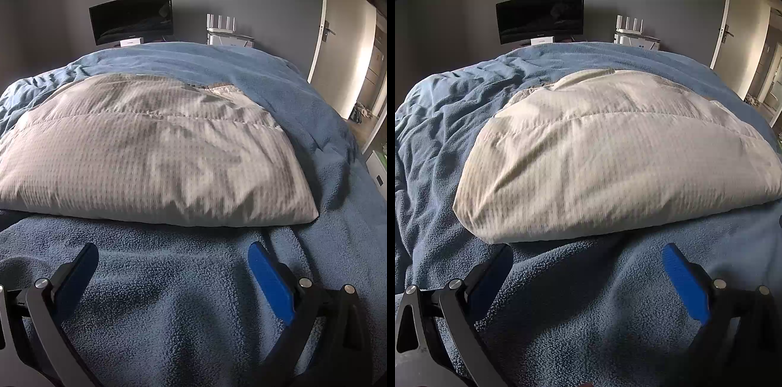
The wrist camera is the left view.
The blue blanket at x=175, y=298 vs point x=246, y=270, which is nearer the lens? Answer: The blue blanket at x=175, y=298.
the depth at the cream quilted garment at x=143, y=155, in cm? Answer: 17.7 cm.
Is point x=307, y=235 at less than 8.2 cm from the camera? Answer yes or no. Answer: No.
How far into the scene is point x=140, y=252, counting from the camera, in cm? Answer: 16.9 cm.
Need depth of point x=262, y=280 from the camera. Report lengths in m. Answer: 0.089 m.
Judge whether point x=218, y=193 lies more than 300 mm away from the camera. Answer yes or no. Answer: No.
